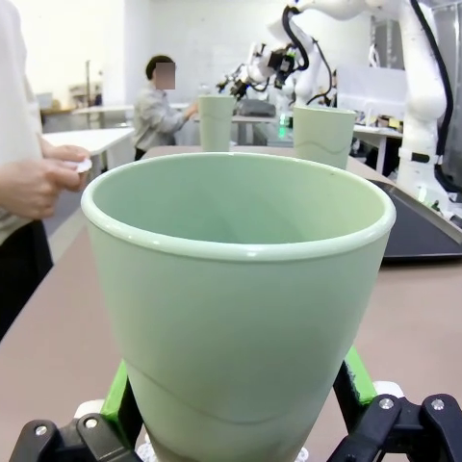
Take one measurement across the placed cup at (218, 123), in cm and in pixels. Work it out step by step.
True size ≈ 7.3 cm
Endpoints: (200, 123), (231, 123)
Size in the image = 231 - 200 = 31 px
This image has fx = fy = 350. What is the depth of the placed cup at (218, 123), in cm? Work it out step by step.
Depth = focal length · true size / size in the image = 350 · 7.3 / 31 = 82.4 cm
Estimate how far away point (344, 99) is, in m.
2.257
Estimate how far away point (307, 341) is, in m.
0.070
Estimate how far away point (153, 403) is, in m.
0.087
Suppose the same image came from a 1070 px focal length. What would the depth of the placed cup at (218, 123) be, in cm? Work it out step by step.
Depth = focal length · true size / size in the image = 1070 · 7.3 / 31 = 252.0 cm
